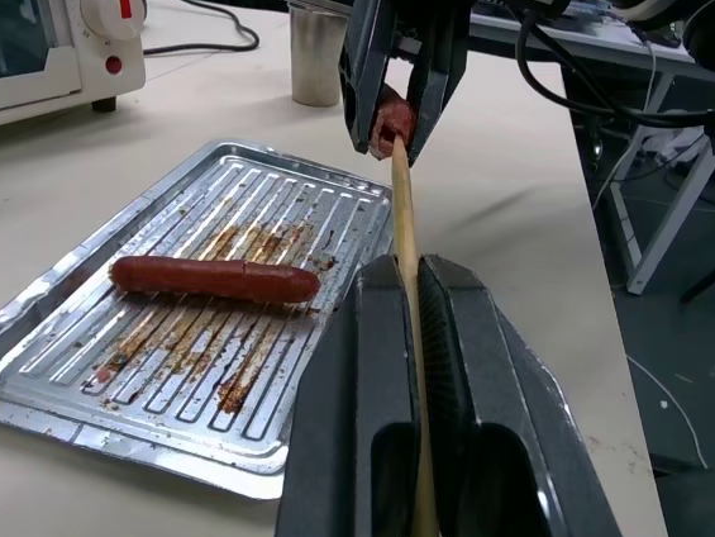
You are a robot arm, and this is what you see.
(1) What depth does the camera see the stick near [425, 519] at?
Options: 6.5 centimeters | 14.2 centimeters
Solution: 6.5 centimeters
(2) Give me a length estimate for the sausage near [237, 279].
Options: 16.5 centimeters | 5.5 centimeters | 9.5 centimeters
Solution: 9.5 centimeters
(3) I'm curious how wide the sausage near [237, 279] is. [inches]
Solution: 0.6 inches
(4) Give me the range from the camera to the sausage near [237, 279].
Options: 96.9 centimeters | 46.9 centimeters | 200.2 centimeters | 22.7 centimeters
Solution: 22.7 centimeters
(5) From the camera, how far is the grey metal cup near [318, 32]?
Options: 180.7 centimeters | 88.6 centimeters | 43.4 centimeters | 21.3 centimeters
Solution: 43.4 centimeters
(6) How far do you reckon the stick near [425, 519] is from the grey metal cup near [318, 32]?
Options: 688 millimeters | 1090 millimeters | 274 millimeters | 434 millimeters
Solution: 434 millimeters
